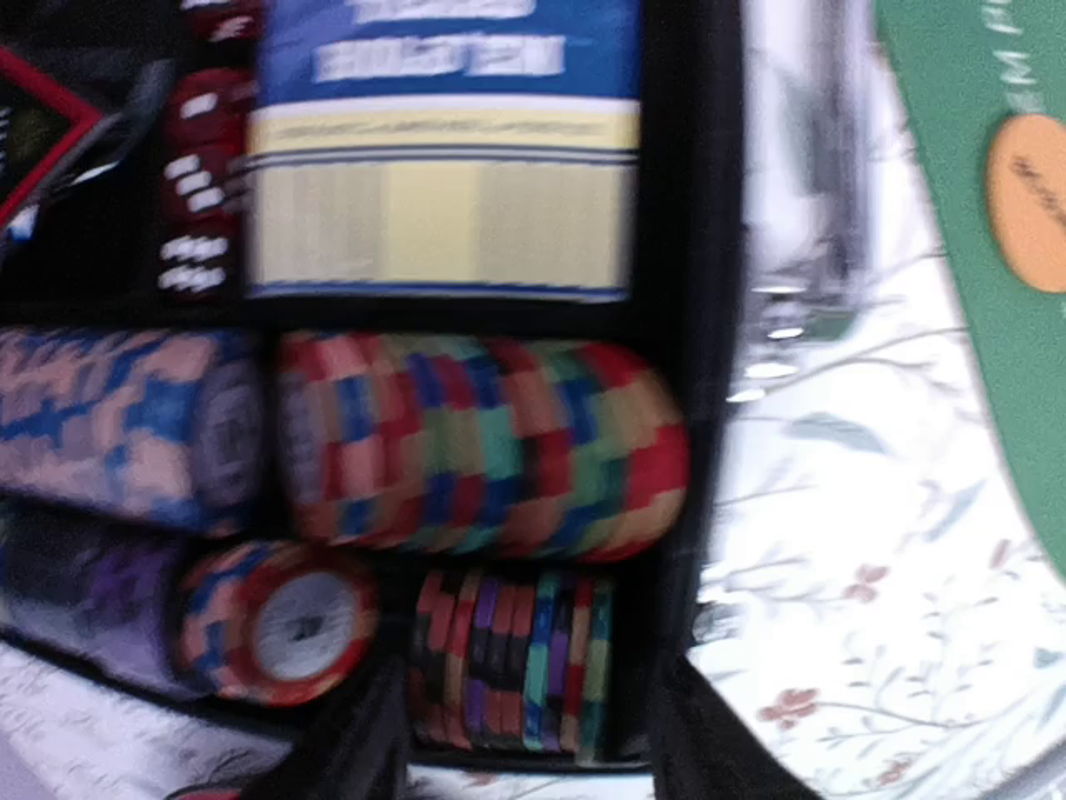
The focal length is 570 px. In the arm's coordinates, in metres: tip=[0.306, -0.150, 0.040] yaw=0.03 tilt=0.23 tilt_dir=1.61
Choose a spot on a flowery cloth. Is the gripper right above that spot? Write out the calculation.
Flowery cloth: pixel (886, 645)
Going straight down, the gripper lands at: (528, 680)
Error right in the image: about 0.108 m
Error up in the image: about -0.032 m (measured parallel to the ground, though from here the point appears above the landing spot)
Image right, in the arm's axes = (cos(yaw), sin(yaw)) = (cos(0.03), sin(0.03)) = (1.000, 0.030)
Image up, in the arm's axes = (-sin(yaw), cos(yaw)) = (-0.030, 1.000)
Move = error right * image right + error up * image up = 0.108 * (1.000, 0.030) + (-0.032) * (-0.030, 1.000) = (0.109, -0.029) m
Target = tip + move = (0.306, -0.150) + (0.109, -0.029) = (0.415, -0.179) m
Length of the move = sqrt(0.109^2 + (-0.029)^2) = 0.113 m
Lined up (within 0.02 m)? 0.113 >= 0.02, so no
